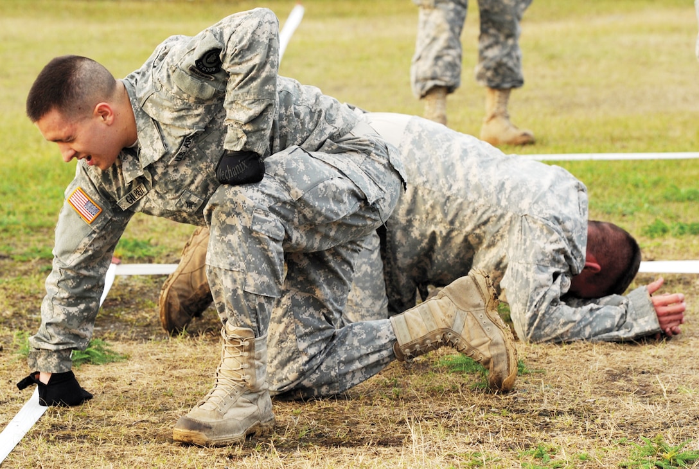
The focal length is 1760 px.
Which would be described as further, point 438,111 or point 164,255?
point 438,111

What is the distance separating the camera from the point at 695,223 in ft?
35.8

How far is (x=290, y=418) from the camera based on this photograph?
5.90 metres

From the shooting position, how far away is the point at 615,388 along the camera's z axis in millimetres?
6297

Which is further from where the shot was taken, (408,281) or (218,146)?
(408,281)

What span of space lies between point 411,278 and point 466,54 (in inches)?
835

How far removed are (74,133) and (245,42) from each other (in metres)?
0.62

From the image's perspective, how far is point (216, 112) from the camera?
566 cm

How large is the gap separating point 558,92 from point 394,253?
15.8 metres

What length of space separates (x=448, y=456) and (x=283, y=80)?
63.1 inches

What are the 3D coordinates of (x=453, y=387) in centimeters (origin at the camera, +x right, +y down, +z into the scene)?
(38, 56, 637)

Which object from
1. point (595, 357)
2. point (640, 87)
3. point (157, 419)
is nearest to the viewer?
point (157, 419)

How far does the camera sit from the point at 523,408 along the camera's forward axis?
5926 millimetres

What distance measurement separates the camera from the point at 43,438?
218 inches

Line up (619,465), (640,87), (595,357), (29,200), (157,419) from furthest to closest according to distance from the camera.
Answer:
1. (640,87)
2. (29,200)
3. (595,357)
4. (157,419)
5. (619,465)

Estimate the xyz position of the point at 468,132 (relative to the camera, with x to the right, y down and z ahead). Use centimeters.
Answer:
(117, -101, 1733)

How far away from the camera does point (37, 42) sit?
98.9 feet

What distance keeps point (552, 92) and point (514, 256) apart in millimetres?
16244

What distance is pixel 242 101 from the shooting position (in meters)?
5.27

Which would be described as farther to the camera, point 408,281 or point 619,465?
point 408,281

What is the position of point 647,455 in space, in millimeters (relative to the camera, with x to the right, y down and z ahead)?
(851, 631, 5016)

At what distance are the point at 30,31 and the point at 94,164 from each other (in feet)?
90.5

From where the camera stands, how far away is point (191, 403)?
614 centimetres
